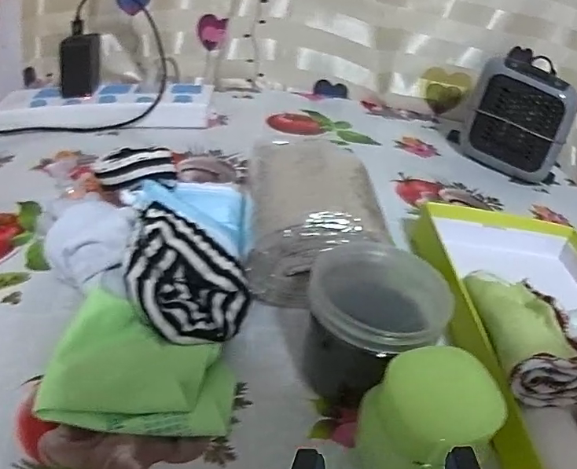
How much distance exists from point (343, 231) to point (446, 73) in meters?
0.456

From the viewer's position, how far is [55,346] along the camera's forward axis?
0.807 ft

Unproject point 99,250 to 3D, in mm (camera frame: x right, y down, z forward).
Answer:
(-108, 5, 262)

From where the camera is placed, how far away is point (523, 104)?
488 mm

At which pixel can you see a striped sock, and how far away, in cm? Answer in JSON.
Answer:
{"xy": [185, 279], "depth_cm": 26.0}

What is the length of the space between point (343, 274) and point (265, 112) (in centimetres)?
37.9

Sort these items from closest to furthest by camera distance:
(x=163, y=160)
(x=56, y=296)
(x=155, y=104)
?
(x=56, y=296), (x=163, y=160), (x=155, y=104)

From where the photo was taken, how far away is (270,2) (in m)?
0.544

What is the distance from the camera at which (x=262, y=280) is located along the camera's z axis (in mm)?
273

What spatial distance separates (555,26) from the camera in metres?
0.559

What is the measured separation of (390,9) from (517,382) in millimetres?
498

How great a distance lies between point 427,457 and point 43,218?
0.857 ft

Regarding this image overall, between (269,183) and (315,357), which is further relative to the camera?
(269,183)

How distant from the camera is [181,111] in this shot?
1.619 ft

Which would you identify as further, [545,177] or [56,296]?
[545,177]

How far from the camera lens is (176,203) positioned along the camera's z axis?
0.976 feet

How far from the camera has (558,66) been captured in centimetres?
59.6

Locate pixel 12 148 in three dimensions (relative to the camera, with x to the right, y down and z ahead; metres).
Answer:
(-0.285, -0.101, 0.438)

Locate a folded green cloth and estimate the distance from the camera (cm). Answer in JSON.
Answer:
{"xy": [131, 378], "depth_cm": 21.9}
